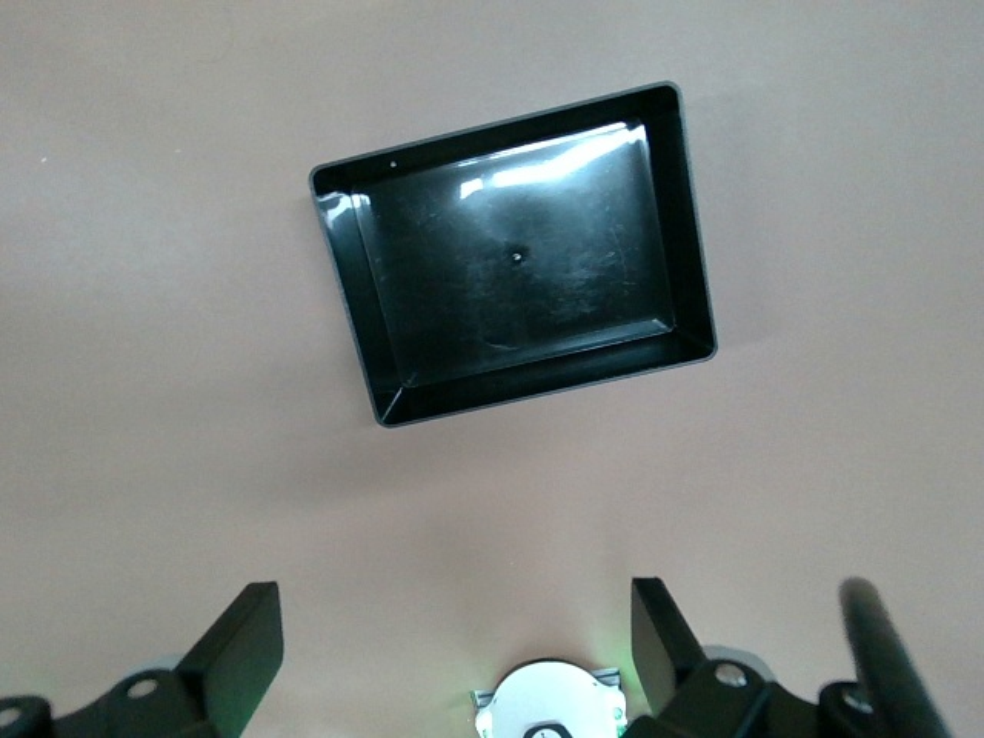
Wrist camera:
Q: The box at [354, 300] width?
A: 328 mm.
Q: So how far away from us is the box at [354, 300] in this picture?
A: 554 mm.
